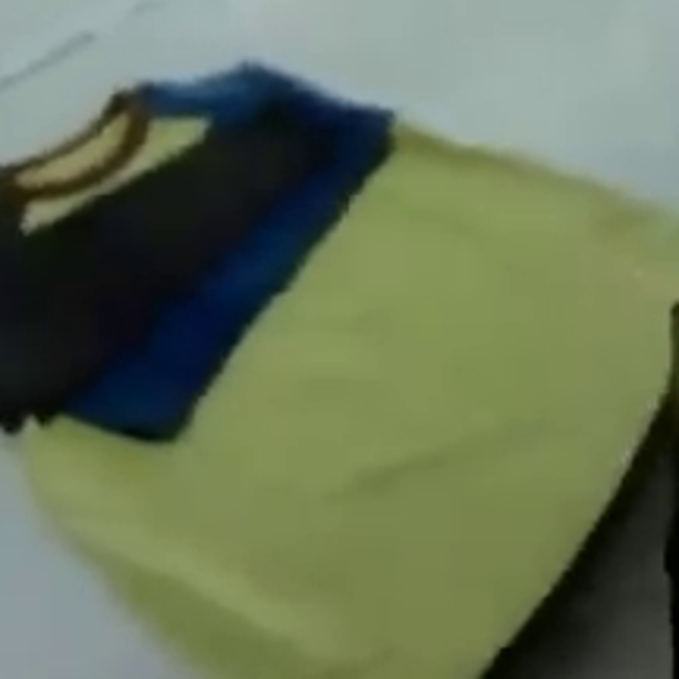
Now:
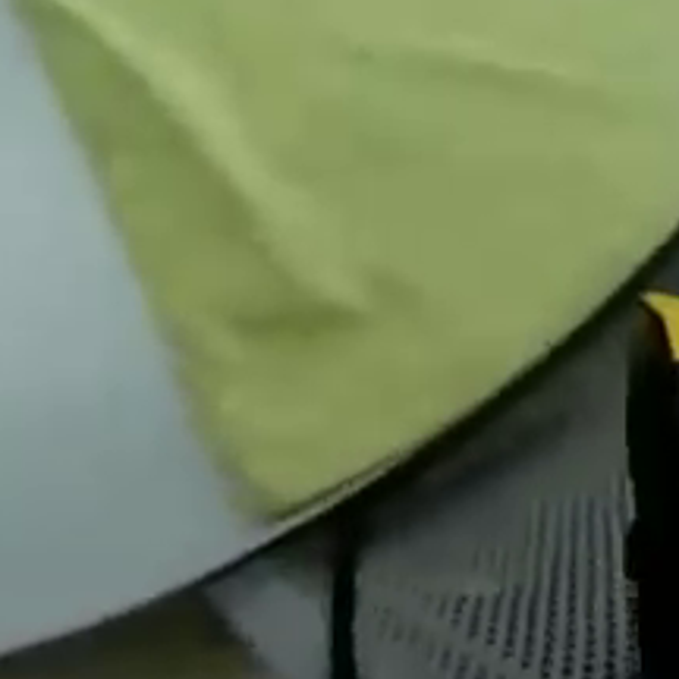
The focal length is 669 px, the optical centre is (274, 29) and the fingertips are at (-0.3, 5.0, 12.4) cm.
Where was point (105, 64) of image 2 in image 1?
[140, 573]
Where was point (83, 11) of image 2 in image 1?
[112, 547]
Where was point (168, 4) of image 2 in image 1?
[168, 517]
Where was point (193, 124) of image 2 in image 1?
[216, 595]
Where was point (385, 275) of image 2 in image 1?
[376, 637]
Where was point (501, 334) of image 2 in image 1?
[475, 639]
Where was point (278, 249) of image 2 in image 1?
[297, 647]
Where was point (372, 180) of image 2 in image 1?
[349, 581]
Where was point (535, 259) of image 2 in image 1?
[490, 579]
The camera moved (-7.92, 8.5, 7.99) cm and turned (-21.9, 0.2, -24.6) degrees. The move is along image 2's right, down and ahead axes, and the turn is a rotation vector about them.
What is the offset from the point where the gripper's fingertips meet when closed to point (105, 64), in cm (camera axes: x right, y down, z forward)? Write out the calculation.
Same point in image 1: (140, 573)
Lens distortion: too large to triangulate
Depth ≈ 19.3 cm
Right of the camera = (x − centre x) × depth / focal length = (105 − 274) × 19.3 / 669 = -4.9 cm
Down from the camera = (y − centre y) × depth / focal length = (64 − 29) × 19.3 / 669 = 1.0 cm
Offset = (right, down, depth) − fingertips = (-4.9, 1.0, 19.3) − (-0.3, 5.0, 12.4) = (-4.6, -4.0, 6.9) cm
Is that point where the fingertips would close? no
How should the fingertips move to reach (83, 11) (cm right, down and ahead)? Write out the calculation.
Same point in image 1: (112, 547)
Lens distortion: too large to triangulate
Depth ≈ 20.1 cm
Right of the camera ≈ -5.9 cm
Down from the camera ≈ -0.6 cm
Offset = (right, down, depth) − fingertips = (-5.9, -0.6, 20.1) − (-0.3, 5.0, 12.4) = (-5.6, -5.6, 7.7) cm
Is that point where the fingertips would close? no
